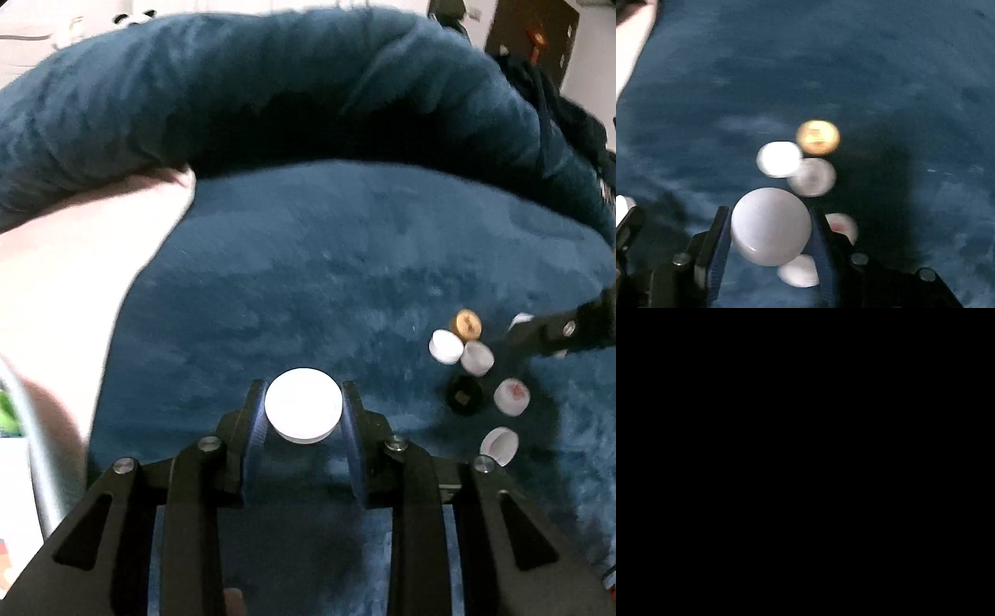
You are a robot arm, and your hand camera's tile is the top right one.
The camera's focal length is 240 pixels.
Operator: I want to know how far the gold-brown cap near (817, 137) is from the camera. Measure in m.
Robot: about 0.20 m
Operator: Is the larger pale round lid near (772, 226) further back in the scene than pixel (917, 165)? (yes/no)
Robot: no
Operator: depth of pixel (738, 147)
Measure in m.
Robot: about 0.22 m
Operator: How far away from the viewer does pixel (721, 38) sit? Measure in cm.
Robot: about 26 cm
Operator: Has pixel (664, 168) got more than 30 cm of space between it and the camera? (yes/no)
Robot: no
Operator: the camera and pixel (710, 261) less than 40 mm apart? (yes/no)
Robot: no
